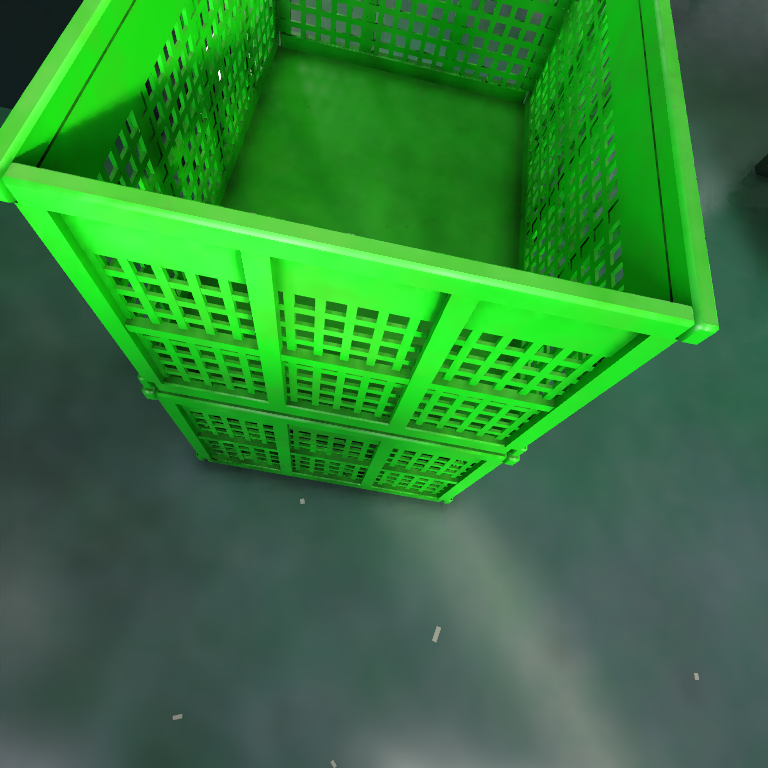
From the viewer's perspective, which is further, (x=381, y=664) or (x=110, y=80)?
(x=381, y=664)

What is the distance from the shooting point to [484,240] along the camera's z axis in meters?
0.704

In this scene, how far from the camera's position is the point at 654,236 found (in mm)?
371

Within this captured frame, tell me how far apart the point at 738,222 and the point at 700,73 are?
1.847 ft

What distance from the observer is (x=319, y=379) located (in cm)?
48.5

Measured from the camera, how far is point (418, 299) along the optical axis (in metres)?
0.339

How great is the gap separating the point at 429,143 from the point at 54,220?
1.943 ft

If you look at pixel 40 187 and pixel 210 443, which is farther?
pixel 210 443

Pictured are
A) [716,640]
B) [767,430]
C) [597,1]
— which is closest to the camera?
[597,1]

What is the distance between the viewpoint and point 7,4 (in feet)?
2.499

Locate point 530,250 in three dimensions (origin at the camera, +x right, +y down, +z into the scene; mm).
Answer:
(191, -174, 657)

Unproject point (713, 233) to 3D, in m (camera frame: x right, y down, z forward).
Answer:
(0.806, -0.368, 1.235)

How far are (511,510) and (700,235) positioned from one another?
2.111 feet

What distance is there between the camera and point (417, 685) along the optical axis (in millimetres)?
764

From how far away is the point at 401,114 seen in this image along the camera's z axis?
779 millimetres

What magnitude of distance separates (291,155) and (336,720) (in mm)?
814

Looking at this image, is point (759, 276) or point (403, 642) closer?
point (403, 642)

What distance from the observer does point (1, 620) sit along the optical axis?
721mm

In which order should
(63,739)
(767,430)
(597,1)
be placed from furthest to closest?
(767,430) → (63,739) → (597,1)

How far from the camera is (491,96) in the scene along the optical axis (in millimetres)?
826

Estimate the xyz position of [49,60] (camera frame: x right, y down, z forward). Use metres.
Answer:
(-0.207, -0.200, 0.313)

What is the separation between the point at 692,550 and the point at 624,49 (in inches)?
32.26

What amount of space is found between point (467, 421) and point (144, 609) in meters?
0.579
